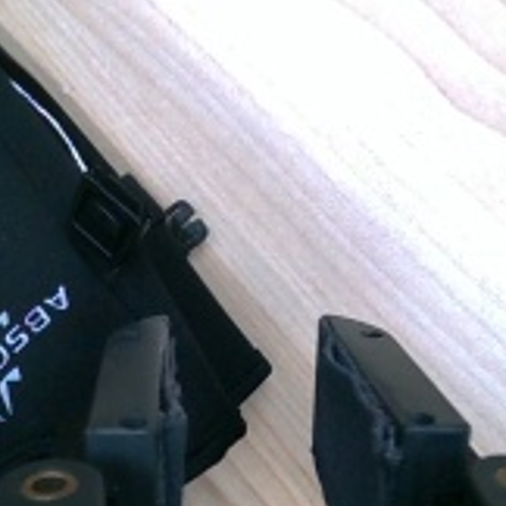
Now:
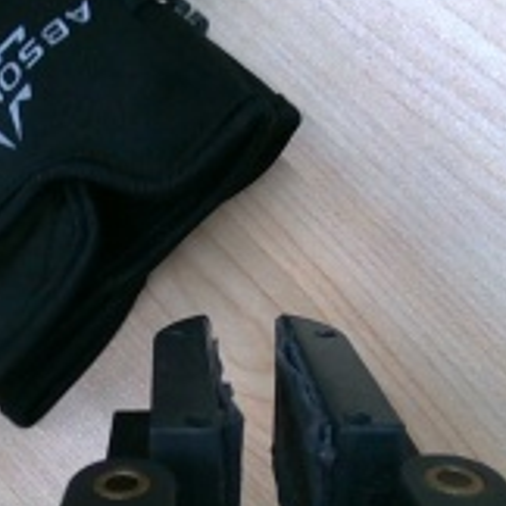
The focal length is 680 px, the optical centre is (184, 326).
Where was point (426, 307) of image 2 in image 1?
out of view
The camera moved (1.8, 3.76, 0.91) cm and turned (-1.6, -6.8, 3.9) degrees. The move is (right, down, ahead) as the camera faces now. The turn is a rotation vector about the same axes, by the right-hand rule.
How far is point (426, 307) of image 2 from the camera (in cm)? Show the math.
Same point in image 1: out of view, so can't triangulate
Estimated depth ~ 14.2 cm
